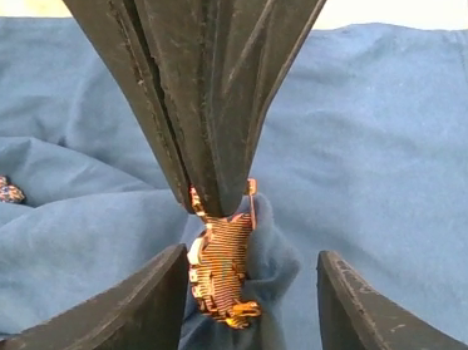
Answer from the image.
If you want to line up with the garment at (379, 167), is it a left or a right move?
Right.
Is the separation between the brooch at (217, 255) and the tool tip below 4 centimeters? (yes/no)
Yes.
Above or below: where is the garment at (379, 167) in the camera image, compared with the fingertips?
Above.
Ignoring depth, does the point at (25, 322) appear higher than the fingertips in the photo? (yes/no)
No.
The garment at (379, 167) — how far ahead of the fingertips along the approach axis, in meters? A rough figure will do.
0.15 meters.
